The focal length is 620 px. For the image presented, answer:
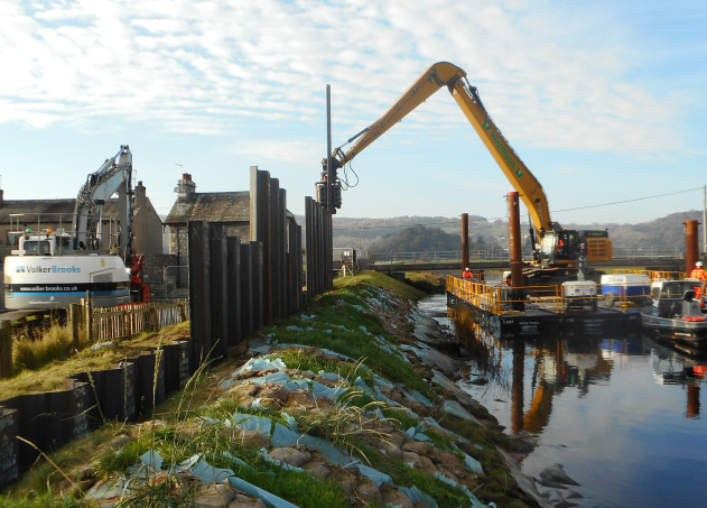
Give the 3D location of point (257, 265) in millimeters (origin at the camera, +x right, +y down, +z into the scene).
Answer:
(-2032, 236, 13090)

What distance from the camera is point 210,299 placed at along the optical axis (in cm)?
986

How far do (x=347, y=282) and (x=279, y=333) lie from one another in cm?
2065

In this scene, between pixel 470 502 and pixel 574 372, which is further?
pixel 574 372

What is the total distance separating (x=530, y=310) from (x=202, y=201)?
28182mm

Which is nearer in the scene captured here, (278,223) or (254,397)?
(254,397)

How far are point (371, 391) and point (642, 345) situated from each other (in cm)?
1573

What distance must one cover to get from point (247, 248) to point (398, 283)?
29.5m

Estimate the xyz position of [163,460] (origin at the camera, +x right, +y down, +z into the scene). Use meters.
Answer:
(-1.39, 1.50, 4.57)

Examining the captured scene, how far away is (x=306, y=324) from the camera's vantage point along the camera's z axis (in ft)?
44.9

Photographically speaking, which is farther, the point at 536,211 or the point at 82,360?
the point at 536,211

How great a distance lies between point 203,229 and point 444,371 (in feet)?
27.6

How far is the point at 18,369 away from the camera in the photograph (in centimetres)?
1116

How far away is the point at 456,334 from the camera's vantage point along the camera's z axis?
23160mm

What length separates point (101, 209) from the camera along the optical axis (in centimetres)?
2078

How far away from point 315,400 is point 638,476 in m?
5.33

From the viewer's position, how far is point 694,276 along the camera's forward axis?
75.0 feet

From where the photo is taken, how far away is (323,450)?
584cm

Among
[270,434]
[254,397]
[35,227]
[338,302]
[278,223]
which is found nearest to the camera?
[270,434]

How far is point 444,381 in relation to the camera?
13.6 m

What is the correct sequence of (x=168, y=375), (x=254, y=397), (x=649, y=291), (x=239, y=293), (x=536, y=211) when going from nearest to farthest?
(x=254, y=397) < (x=168, y=375) < (x=239, y=293) < (x=649, y=291) < (x=536, y=211)

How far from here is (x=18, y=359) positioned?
449 inches

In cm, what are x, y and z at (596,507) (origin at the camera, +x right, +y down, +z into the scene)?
(315, 328, 809)
